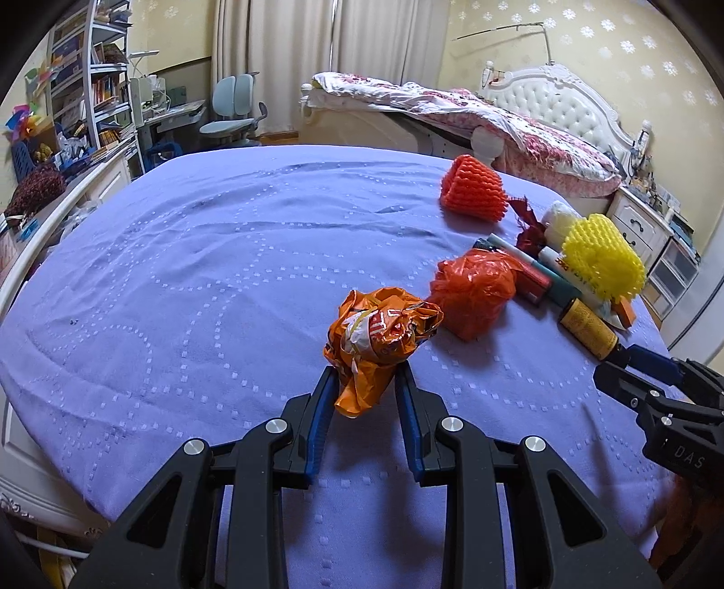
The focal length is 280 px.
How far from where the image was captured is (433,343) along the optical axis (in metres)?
0.16

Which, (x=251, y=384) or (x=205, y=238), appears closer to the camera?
(x=251, y=384)

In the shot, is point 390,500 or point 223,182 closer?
point 390,500

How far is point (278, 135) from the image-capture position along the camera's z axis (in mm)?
2353

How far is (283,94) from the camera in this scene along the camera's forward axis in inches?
80.39

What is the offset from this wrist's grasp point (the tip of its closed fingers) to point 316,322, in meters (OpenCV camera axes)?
(-0.027, -0.024, 0.030)

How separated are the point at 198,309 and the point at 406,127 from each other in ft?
3.24

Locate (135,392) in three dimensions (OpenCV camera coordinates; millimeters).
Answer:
(-130, 50, 112)

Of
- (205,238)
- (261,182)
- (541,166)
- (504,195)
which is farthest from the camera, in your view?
(541,166)

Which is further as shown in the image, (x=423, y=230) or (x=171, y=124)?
(x=171, y=124)

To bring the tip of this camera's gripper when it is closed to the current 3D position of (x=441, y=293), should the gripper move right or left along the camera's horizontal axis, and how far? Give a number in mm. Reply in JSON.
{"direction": "right", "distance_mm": 44}

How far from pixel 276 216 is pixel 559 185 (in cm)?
119.5

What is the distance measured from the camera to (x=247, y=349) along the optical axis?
0.14m

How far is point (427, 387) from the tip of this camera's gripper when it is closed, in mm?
35

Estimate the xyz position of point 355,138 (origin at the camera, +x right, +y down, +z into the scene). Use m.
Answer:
(-0.044, -0.858, 1.253)

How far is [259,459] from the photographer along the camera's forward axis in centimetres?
6.1

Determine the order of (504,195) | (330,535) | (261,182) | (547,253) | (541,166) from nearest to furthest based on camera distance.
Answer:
(330,535), (547,253), (504,195), (261,182), (541,166)

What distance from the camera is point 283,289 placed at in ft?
0.58

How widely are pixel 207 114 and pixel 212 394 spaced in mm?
2765

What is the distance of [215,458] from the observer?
0.07 m

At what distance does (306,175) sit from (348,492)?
324 millimetres

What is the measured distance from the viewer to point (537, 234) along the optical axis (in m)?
0.21

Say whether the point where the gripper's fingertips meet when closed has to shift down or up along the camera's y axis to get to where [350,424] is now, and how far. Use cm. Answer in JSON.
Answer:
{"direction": "down", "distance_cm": 2.1}

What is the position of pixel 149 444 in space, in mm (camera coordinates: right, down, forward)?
(-108, 70, 95)

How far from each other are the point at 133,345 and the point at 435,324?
0.18 metres

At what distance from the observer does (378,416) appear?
0.13 m

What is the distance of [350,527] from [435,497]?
0.04 metres
